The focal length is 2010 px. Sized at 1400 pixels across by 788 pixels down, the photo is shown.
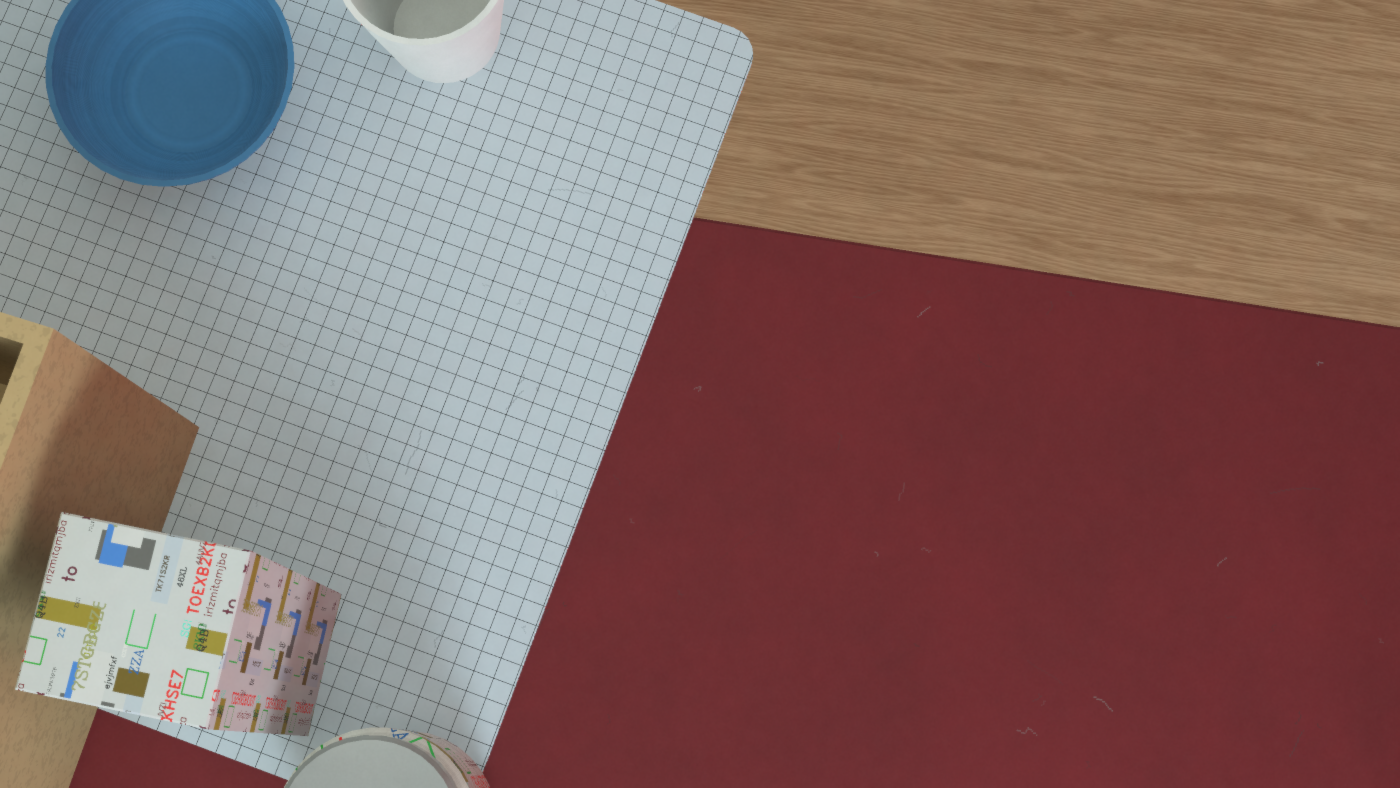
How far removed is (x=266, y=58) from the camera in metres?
0.97

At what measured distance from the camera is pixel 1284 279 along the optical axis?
1938 millimetres

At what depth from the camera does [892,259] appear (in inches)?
38.21

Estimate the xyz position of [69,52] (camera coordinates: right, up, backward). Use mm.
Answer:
(-300, 163, -956)

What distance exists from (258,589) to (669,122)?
33.4 centimetres

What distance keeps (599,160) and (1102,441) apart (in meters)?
0.28

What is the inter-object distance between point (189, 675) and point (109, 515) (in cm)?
15.1

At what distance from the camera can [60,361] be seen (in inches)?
29.64

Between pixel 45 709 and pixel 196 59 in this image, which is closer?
pixel 45 709

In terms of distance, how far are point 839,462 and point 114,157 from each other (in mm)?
374

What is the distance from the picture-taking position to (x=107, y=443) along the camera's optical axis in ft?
2.73

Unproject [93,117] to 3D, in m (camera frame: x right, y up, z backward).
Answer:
(-0.291, 0.133, -0.962)

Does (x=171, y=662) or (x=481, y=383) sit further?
(x=481, y=383)

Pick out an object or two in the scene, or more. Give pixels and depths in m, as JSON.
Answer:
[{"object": "box", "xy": [177, 630], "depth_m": 0.740}]

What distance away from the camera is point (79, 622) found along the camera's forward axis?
74.1cm

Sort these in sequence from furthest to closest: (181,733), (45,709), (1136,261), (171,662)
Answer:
(1136,261) > (181,733) > (45,709) > (171,662)

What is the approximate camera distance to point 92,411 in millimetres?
803

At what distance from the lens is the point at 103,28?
38.10 inches
